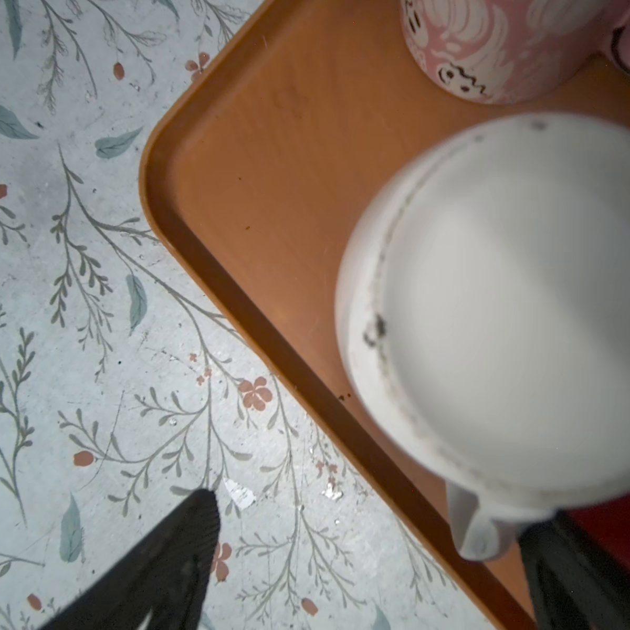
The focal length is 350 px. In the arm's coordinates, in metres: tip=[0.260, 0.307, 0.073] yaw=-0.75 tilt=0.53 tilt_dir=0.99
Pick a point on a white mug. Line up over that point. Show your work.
White mug: at (539, 300)
Going straight down, the gripper lands at: (377, 439)
Offset right in the picture ≈ 0.030 m
Offset up in the picture ≈ 0.048 m
Picture right, in the arm's axes = (cos(yaw), sin(yaw)) = (cos(-0.75), sin(-0.75)) = (0.732, -0.682)
Picture up, in the arm's axes = (-sin(yaw), cos(yaw)) = (0.682, 0.732)
Move = offset right × picture right + offset up × picture up = 0.030 × (0.732, -0.682) + 0.048 × (0.682, 0.732) = (0.055, 0.015) m
Target = tip + move = (0.260, 0.307) + (0.055, 0.015) = (0.315, 0.322) m
Distance to move = √(0.055² + 0.015²) = 0.057 m
Lined up before moving (within 0.02 m)? 0.057 ≥ 0.02, so no
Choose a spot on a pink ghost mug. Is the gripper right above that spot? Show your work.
Pink ghost mug: at (497, 51)
Going straight down, the gripper lands at: (377, 439)
Offset right in the picture ≈ 0.044 m
Offset up in the picture ≈ 0.134 m
Picture right, in the arm's axes = (cos(yaw), sin(yaw)) = (cos(-0.75), sin(-0.75)) = (0.732, -0.682)
Picture up, in the arm's axes = (-sin(yaw), cos(yaw)) = (0.682, 0.732)
Move = offset right × picture right + offset up × picture up = 0.044 × (0.732, -0.682) + 0.134 × (0.682, 0.732) = (0.124, 0.068) m
Target = tip + move = (0.260, 0.307) + (0.124, 0.068) = (0.384, 0.375) m
Distance to move = √(0.124² + 0.068²) = 0.141 m
Lined up (within 0.02 m)? 0.141 ≥ 0.02, so no
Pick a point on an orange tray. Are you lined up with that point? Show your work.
Orange tray: at (311, 110)
Going straight down, the gripper lands at: (377, 439)
Offset right in the picture ≈ -0.030 m
Offset up in the picture ≈ 0.136 m
Picture right, in the arm's axes = (cos(yaw), sin(yaw)) = (cos(-0.75), sin(-0.75)) = (0.732, -0.682)
Picture up, in the arm's axes = (-sin(yaw), cos(yaw)) = (0.682, 0.732)
Move = offset right × picture right + offset up × picture up = -0.030 × (0.732, -0.682) + 0.136 × (0.682, 0.732) = (0.071, 0.120) m
Target = tip + move = (0.260, 0.307) + (0.071, 0.120) = (0.331, 0.427) m
Distance to move = √(0.071² + 0.120²) = 0.139 m
Lined up (within 0.02 m)? 0.139 ≥ 0.02, so no
